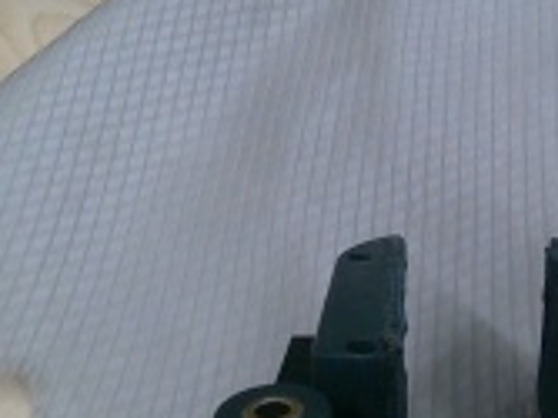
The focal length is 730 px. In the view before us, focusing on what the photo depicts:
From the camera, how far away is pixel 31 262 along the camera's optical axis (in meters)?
0.143

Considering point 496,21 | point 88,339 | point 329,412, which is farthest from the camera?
point 496,21

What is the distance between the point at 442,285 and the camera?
122mm

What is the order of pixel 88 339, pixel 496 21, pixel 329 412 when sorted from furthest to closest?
pixel 496 21 > pixel 88 339 > pixel 329 412

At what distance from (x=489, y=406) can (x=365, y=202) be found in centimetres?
4.5

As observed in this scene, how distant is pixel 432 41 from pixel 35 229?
8.7 cm

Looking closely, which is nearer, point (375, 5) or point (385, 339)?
point (385, 339)

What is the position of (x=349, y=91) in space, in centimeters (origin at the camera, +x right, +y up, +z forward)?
(1.5, 2.4, 15.1)

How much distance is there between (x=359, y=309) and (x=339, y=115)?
0.072 m

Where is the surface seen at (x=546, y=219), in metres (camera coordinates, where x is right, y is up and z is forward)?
(0.048, -0.002, 0.125)

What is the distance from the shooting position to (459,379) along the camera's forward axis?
11.2cm

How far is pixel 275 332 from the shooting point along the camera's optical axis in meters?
0.124

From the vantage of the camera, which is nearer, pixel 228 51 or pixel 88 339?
pixel 88 339

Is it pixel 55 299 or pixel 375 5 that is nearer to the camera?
pixel 55 299

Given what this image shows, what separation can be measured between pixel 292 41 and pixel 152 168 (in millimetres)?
42

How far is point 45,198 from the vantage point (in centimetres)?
15.1

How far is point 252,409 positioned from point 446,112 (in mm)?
88

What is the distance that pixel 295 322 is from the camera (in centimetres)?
12.4

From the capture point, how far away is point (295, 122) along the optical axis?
0.149 metres

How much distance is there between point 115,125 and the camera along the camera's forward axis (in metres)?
0.158

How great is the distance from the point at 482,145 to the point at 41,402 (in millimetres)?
90

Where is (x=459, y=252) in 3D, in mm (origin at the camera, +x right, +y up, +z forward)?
(32, -8, 125)

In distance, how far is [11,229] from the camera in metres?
0.149
